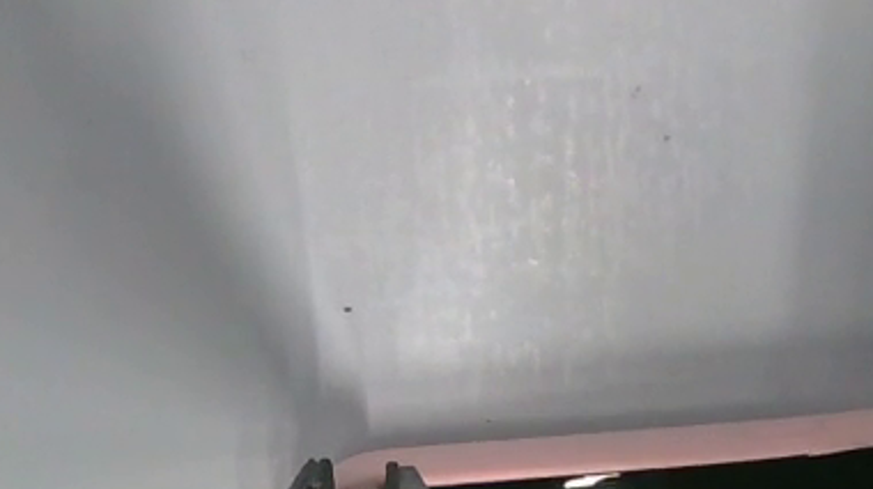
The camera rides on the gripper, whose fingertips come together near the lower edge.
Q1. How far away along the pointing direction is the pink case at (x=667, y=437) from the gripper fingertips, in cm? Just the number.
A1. 1.1

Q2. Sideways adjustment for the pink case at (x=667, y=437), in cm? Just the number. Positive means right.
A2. +5.5

